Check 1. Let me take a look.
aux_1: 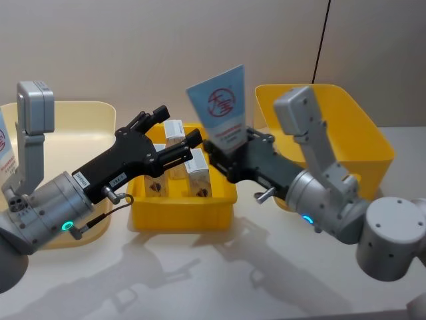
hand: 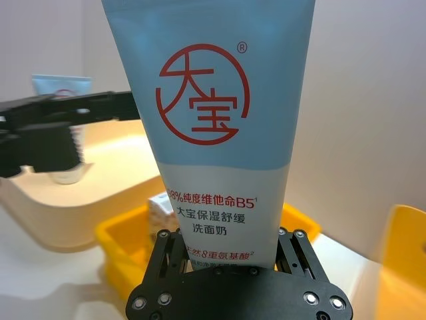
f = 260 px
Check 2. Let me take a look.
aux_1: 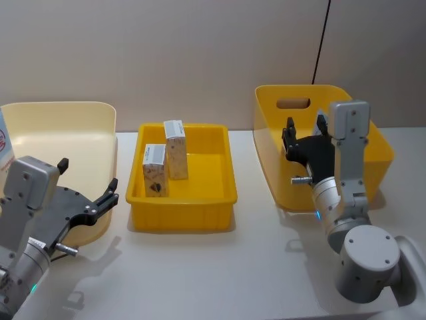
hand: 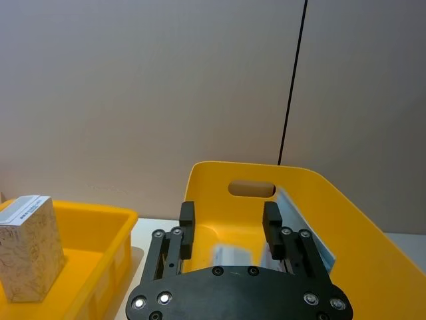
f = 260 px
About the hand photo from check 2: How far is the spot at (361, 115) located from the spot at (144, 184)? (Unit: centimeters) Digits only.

37.1

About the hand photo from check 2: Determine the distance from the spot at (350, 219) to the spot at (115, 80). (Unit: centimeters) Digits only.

37.5

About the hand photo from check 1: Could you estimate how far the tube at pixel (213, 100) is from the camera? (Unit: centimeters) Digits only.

8.8

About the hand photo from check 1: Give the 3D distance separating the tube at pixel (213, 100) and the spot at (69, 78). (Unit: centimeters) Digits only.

38.3

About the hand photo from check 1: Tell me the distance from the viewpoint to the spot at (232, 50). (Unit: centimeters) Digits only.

8.1

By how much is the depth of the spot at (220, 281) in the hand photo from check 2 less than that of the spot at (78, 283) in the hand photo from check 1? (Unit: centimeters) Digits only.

18.2

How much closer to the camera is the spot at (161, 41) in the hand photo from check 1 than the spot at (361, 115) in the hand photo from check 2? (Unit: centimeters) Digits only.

33.2

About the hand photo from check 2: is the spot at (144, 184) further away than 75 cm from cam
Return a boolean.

False

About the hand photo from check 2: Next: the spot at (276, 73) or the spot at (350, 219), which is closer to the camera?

spot at (350, 219)

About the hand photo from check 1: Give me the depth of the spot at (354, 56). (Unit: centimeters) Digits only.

36.9

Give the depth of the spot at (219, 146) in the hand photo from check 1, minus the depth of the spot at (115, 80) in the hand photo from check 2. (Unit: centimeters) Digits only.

-28.8

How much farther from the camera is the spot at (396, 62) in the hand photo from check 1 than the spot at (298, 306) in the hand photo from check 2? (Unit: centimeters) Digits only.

24.0

